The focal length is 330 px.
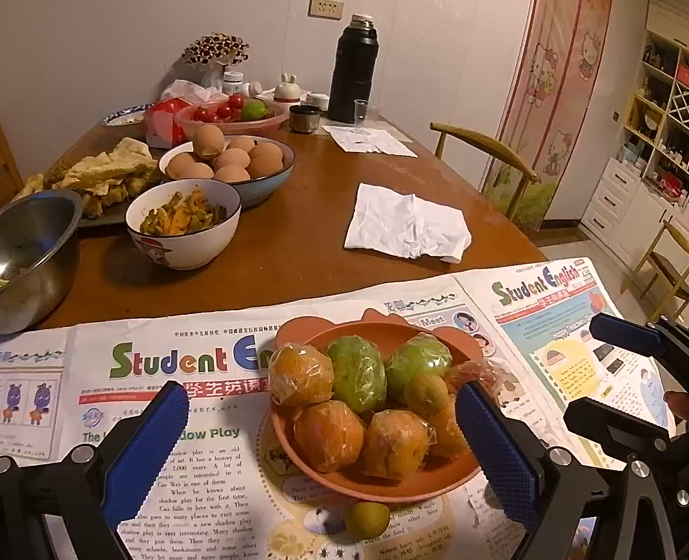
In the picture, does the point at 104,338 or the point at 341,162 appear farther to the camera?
the point at 341,162

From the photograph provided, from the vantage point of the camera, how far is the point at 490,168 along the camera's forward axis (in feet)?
5.518

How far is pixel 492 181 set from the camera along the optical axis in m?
1.752

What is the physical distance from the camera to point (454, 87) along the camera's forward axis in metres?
1.237

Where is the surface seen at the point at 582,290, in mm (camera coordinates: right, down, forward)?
(336, 9, 382)

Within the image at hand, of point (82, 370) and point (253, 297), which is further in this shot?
point (253, 297)

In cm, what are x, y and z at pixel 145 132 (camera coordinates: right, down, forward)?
(-38.1, -29.5, 52.1)

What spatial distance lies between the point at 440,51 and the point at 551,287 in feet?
3.928

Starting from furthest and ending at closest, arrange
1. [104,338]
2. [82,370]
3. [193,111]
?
[193,111]
[104,338]
[82,370]

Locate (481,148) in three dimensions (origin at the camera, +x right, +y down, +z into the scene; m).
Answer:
(0.545, -0.520, 1.168)

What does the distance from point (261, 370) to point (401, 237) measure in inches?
9.44

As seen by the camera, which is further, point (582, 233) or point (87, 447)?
point (582, 233)

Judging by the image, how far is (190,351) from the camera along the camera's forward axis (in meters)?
0.225

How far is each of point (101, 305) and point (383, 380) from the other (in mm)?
255

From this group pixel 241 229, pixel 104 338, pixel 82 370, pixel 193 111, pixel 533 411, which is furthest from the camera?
pixel 193 111

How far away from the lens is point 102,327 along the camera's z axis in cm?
21.8

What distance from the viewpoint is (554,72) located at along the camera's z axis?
1324 millimetres

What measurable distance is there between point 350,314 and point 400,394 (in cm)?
9.4

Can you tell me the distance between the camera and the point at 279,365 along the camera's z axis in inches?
6.86

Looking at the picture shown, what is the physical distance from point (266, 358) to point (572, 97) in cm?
230.0

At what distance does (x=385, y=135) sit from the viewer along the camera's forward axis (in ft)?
2.453

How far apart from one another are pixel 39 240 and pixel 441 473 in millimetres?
450

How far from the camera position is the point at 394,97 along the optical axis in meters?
1.181
